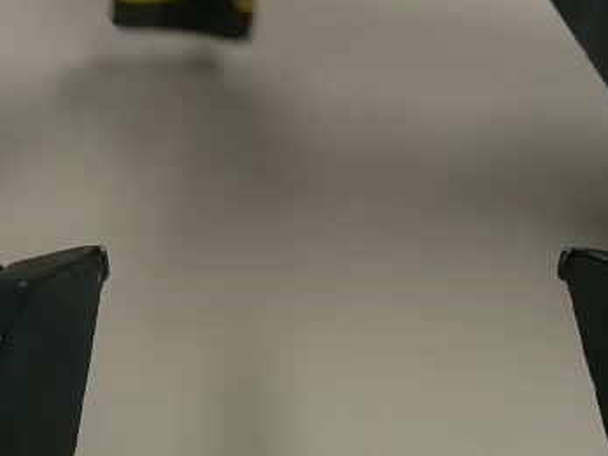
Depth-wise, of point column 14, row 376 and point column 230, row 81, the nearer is point column 14, row 376.
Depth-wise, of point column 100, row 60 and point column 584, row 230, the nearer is point column 584, row 230.
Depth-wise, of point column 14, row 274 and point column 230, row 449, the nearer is point column 14, row 274.
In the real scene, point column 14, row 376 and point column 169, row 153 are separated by 0.251 m, point to point.
